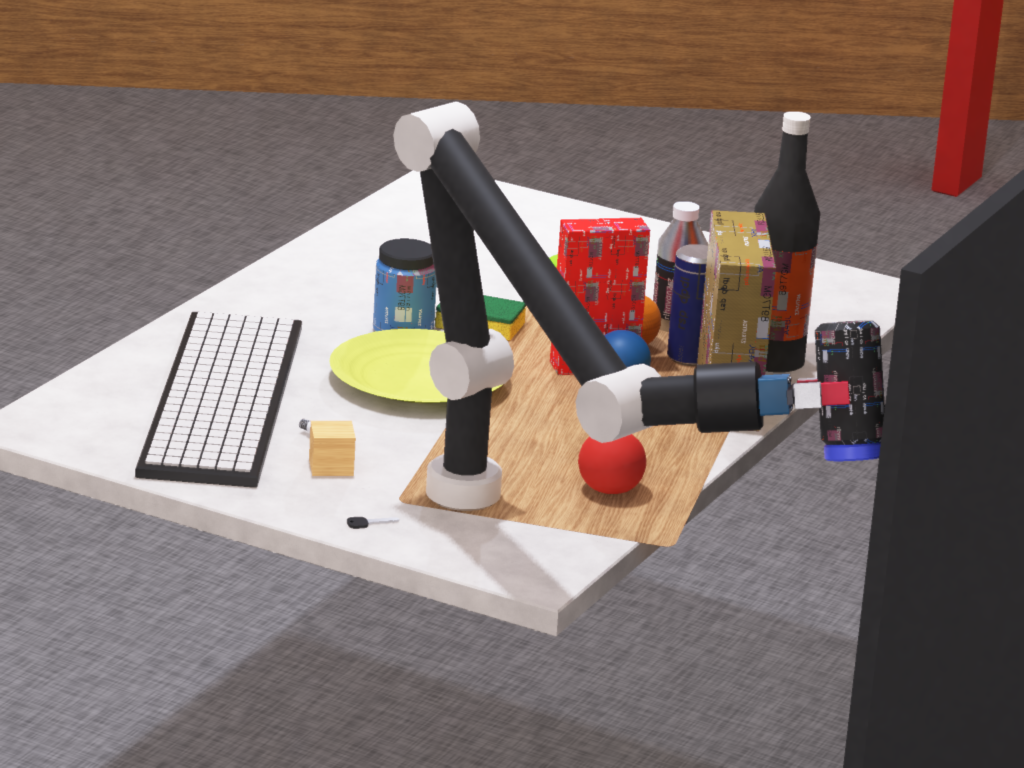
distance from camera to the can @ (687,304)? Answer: Roughly 4.09 m from the viewpoint.
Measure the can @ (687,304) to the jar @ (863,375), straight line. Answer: Approximately 0.80 m.
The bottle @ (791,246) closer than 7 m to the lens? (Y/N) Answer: Y
